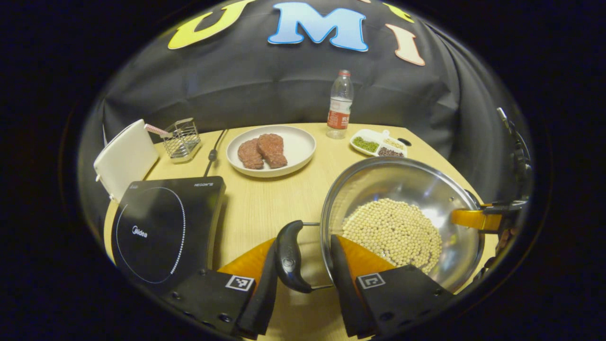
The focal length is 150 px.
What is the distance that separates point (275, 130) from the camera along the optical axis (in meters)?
0.41

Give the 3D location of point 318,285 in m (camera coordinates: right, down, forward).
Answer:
(0.021, 0.165, 0.140)

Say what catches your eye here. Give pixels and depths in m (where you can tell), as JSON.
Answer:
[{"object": "induction cooktop", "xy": [163, 227]}, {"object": "black side handle", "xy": [289, 255], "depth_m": 0.101}]

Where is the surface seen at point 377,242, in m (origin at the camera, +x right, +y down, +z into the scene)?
(0.108, 0.115, 0.176)

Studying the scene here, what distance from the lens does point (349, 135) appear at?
1.481 ft

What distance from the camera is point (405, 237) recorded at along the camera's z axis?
17.4 centimetres

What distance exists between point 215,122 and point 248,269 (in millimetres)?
548

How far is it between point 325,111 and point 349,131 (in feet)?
0.43

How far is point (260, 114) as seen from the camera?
48.4cm

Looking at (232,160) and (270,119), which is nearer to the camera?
(232,160)

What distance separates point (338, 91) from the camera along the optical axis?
1.112 ft

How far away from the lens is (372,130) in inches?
17.41

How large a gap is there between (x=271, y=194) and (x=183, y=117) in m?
0.50

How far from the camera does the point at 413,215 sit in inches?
8.04

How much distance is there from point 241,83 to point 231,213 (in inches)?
17.72

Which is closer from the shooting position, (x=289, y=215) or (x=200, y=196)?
(x=200, y=196)

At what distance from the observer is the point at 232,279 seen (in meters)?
0.06
